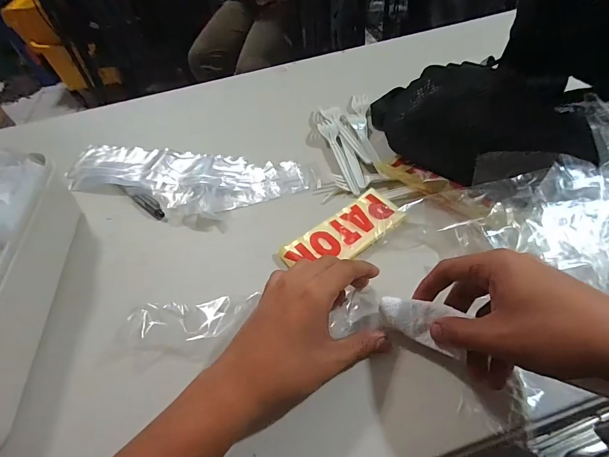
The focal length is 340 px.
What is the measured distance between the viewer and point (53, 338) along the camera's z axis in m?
0.31

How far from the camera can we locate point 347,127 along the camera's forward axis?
18.04 inches

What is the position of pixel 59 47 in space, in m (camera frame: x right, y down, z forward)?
(-1.305, -0.960, 1.805)

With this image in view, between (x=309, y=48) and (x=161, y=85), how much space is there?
0.98 metres

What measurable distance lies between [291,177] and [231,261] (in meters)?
0.13

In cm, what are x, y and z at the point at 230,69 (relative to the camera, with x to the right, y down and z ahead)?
(-26.3, -56.8, 121.3)

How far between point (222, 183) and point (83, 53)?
156.3 centimetres

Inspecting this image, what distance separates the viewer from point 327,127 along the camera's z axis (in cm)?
45.7

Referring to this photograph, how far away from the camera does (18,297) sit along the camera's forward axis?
0.922 ft

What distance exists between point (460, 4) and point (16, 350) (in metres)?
1.31

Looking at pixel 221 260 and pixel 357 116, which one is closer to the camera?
pixel 221 260

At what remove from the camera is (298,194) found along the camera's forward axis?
1.322 feet

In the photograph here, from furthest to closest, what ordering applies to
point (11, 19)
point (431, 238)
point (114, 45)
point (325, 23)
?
point (11, 19) → point (114, 45) → point (325, 23) → point (431, 238)

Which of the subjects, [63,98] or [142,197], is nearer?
[142,197]

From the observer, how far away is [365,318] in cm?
29.7

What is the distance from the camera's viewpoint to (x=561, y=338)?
188 mm

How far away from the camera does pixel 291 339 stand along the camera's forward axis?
224 millimetres

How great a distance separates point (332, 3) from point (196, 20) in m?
0.73

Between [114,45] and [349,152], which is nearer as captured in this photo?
[349,152]

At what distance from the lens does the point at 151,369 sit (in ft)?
0.92

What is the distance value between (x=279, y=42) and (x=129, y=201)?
0.88 metres

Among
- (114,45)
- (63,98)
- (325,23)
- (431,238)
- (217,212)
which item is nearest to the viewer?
(431,238)

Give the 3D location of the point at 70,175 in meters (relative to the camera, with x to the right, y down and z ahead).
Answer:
(-0.317, -0.073, 0.461)
